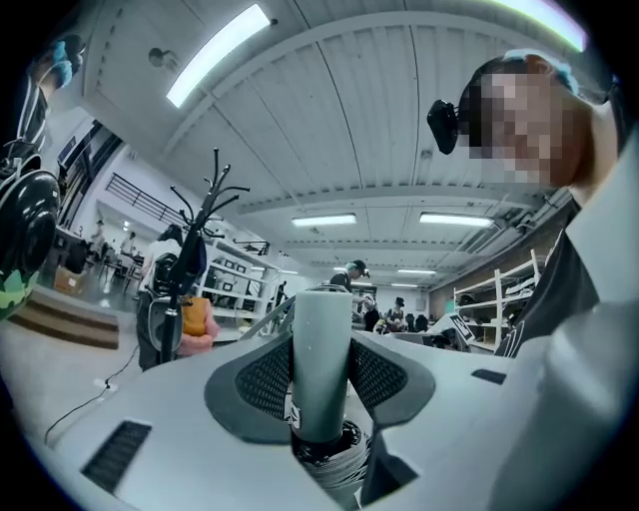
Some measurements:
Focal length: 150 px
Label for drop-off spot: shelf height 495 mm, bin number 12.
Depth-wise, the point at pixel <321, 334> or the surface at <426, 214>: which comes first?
point at pixel <321, 334>
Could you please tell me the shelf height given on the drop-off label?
The shelf height given on the label is 495 mm.
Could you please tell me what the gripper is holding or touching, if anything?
A grey-green cylinder
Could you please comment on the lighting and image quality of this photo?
The scene is brightly lit by overhead lights, with strong fisheye distortion and a pixelated patch over one person's face.
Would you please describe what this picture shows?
A wide fisheye view shows a large indoor workspace with a corrugated ceiling, white shelving, a dark coat stand and several people, with a grey-green cylinder and pale gripper parts in the foreground.
